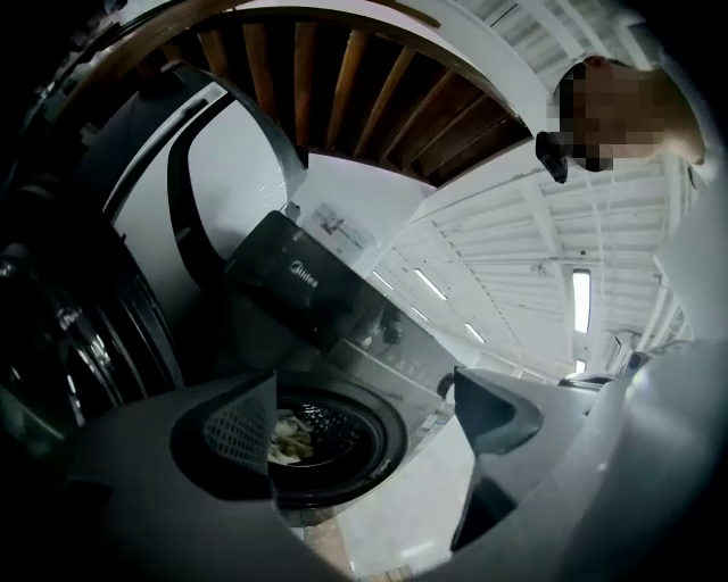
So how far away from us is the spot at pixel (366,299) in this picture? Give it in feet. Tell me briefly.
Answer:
0.8 feet from the camera.
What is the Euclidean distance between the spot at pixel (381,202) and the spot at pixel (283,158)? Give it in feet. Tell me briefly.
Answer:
approx 4.9 feet
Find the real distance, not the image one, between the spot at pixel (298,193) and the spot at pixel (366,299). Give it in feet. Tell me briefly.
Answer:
Just about 5.3 feet.
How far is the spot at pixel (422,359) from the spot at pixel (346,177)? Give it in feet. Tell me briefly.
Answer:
Roughly 5.8 feet in a straight line.
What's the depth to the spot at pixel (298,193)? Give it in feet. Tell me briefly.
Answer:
Its depth is about 4.6 feet.
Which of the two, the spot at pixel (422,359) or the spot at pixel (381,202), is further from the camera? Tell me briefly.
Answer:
The farther one is the spot at pixel (381,202).
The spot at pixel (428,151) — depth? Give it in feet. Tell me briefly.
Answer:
About 4.4 feet.
